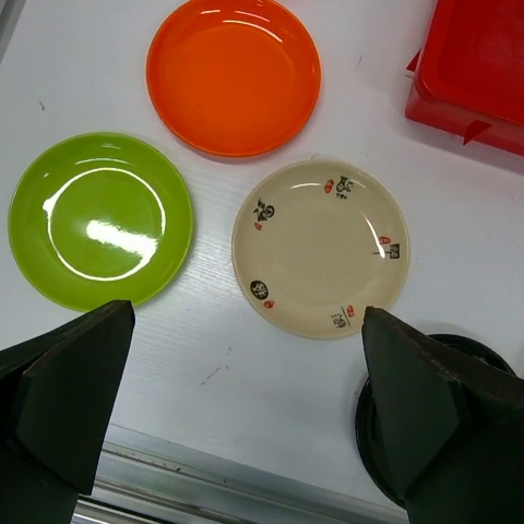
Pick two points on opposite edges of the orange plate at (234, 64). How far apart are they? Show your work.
True size ≈ 14.8 cm
Edge pixels: (146, 78), (319, 78)
Size in the image = 319 - 146 = 173 px
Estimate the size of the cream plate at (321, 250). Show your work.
True size ≈ 15.0 cm
Edge pixels: (320, 161), (320, 337)
Size in the image = 337 - 161 = 176 px
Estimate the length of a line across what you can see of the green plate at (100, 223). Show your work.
True size ≈ 14.7 cm
Edge pixels: (9, 233), (191, 208)
Size in the image = √((191 - 9)² + (233 - 208)²) = 184 px
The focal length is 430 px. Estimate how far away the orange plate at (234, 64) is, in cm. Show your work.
Distance = focal length · true size / size in the image = 430 · 14.8 / 173 = 36.8 cm
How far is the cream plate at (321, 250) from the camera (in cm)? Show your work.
Distance = focal length · true size / size in the image = 430 · 15.0 / 176 = 36.6 cm
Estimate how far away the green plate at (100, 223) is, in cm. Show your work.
Distance = focal length · true size / size in the image = 430 · 14.7 / 184 = 34.4 cm
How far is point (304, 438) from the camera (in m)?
0.361
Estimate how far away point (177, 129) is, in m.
0.361
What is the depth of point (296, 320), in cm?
36.0
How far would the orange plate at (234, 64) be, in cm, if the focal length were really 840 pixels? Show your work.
Distance = focal length · true size / size in the image = 840 · 14.8 / 173 = 71.9 cm
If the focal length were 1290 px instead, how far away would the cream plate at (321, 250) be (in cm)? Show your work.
Distance = focal length · true size / size in the image = 1290 · 15.0 / 176 = 109.9 cm
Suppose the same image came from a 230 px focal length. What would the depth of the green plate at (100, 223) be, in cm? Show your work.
Distance = focal length · true size / size in the image = 230 · 14.7 / 184 = 18.4 cm
